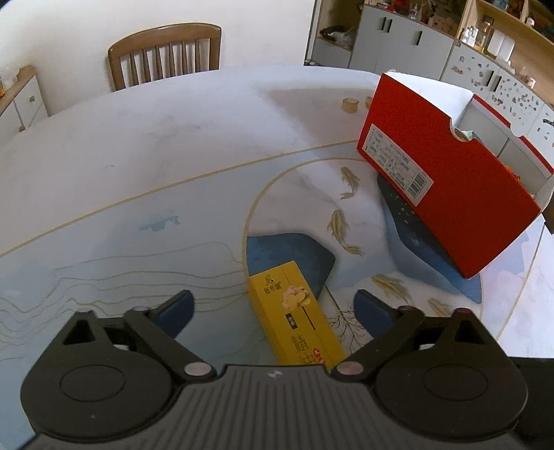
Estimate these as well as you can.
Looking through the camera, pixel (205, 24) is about seventy-five centimetres away.
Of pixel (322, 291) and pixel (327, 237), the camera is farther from pixel (327, 237).
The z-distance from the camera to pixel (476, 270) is nineteen centimetres.
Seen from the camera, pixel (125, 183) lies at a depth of twenty-three centimetres.
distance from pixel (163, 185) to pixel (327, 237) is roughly sixteen centimetres
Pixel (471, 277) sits twenty-one centimetres from the camera.
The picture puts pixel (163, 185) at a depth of twenty-four centimetres.
